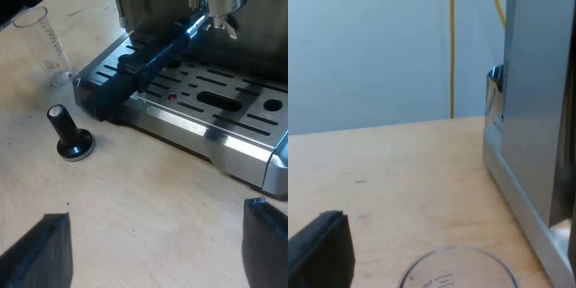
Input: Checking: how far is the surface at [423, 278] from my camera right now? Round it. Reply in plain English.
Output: Close to 30 centimetres.
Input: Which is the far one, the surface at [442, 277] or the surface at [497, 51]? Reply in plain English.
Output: My answer is the surface at [497, 51].
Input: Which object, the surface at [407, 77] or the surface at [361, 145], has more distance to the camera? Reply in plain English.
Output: The surface at [407, 77].
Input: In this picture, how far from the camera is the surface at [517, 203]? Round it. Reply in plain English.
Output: It's about 32 centimetres away.
